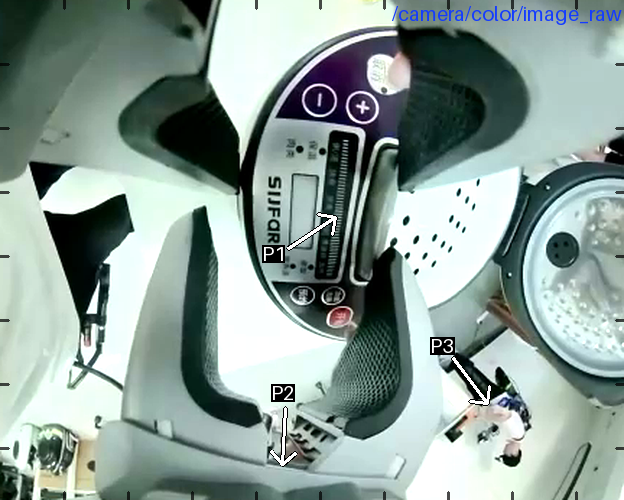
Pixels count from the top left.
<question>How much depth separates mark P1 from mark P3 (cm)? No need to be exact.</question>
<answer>165</answer>
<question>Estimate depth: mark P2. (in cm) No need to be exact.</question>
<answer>6</answer>
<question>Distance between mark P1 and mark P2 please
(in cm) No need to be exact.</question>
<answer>12</answer>
